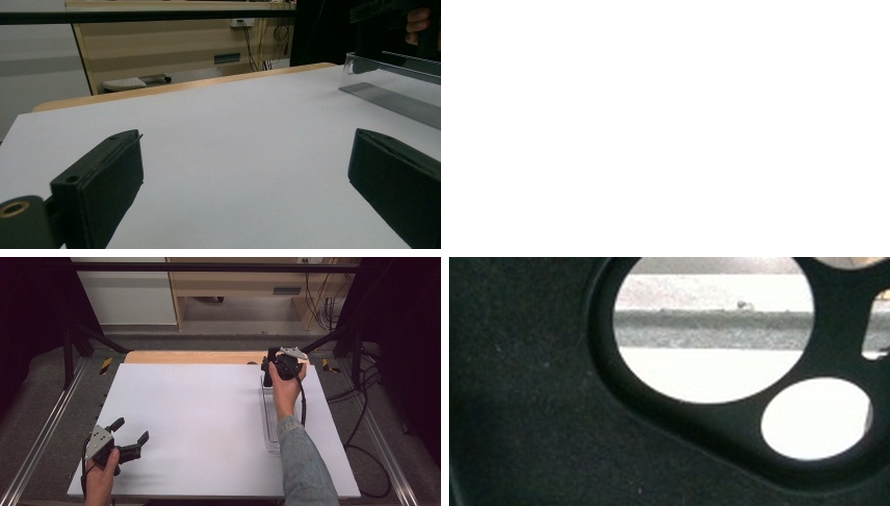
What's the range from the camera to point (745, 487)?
Somewhere near 3.0in.

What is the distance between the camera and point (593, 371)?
2.5in or so.

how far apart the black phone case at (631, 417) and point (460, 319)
Best guess: 1.0in.

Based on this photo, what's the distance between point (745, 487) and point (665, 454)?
Estimated: 0.5in.

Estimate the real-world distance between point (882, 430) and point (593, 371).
Straight line: 1.7in.

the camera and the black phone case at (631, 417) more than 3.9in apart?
no

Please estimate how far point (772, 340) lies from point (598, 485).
51.8in

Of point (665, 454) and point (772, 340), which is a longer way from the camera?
I'd go with point (772, 340).

